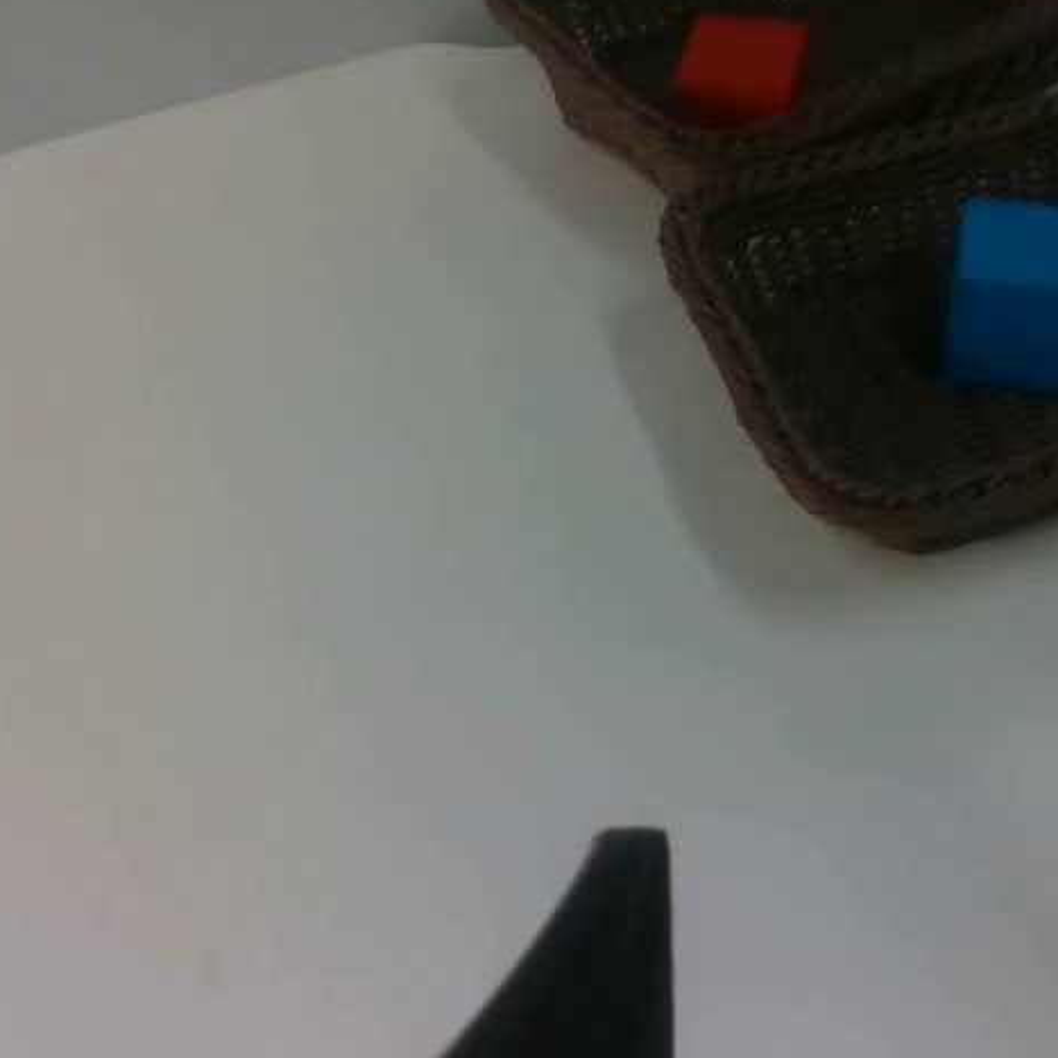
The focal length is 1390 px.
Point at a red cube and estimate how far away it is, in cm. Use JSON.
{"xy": [737, 66], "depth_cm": 59.4}
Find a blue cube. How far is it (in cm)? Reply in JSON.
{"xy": [1022, 293], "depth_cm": 50.3}
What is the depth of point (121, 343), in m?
0.60
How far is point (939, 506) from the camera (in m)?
0.45
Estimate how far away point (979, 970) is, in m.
0.41
